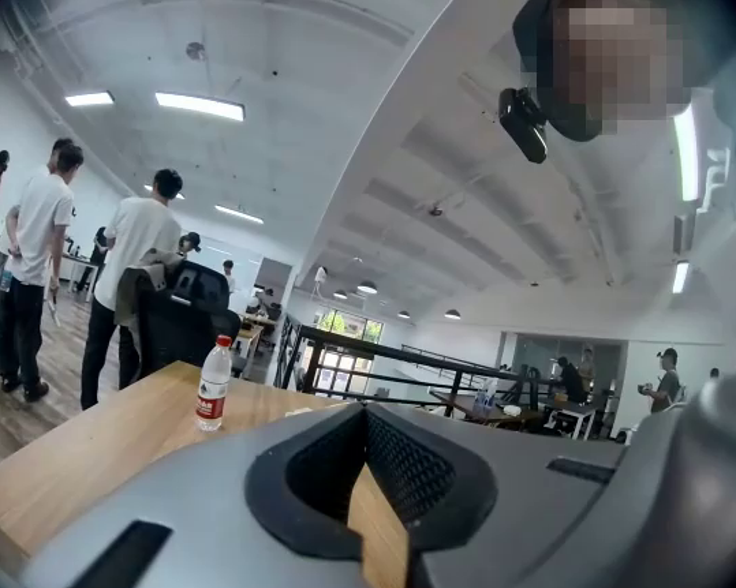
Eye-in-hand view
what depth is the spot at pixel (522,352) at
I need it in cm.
about 490.0 cm
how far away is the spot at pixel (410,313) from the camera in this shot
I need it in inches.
about 253.5 in
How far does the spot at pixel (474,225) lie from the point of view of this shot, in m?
about 3.808 m
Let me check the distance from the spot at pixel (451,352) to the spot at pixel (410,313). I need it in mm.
about 1749 mm
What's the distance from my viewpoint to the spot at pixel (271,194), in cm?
about 445.7 cm
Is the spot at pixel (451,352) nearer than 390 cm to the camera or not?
no
